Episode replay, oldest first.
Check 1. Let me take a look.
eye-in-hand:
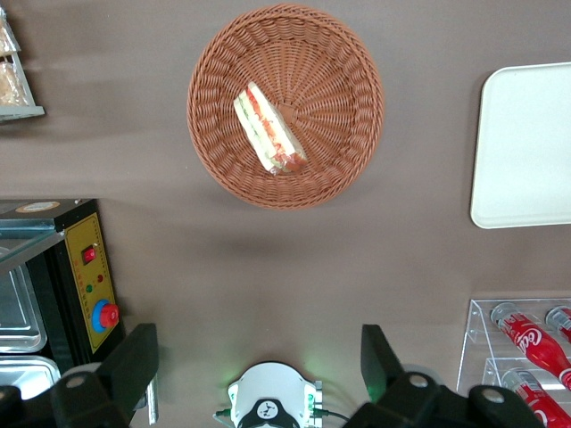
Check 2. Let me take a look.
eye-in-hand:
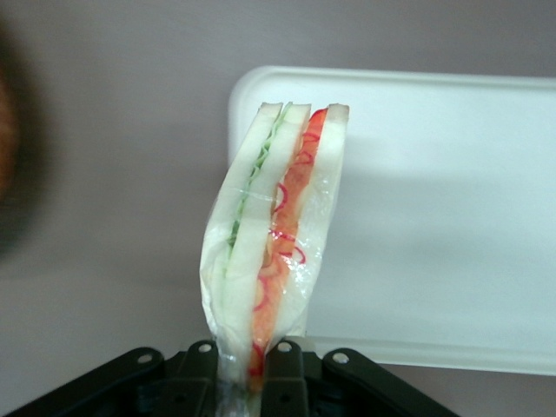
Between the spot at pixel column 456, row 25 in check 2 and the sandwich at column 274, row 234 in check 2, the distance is 24cm.
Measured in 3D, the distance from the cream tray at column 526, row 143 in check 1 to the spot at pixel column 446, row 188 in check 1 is 14cm.
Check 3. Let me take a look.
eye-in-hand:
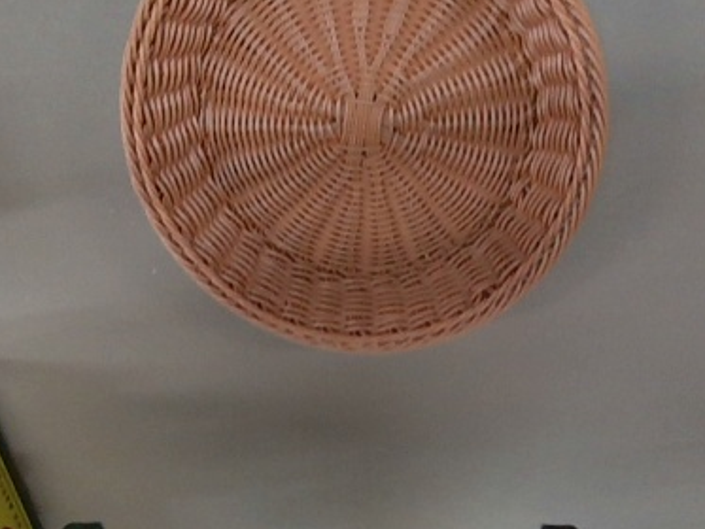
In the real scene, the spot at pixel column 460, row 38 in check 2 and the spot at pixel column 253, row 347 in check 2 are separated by 27cm, point to point.
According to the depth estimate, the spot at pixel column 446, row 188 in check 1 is 60cm from the camera.
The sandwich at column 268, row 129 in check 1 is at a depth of 48cm.
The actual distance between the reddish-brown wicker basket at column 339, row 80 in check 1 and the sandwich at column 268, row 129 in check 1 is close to 15cm.
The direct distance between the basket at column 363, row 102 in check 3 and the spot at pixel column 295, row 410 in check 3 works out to 25cm.
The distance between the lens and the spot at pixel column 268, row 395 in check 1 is 64cm.
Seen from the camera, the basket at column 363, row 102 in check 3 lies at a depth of 48cm.
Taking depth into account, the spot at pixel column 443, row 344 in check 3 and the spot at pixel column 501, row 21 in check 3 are 23cm apart.
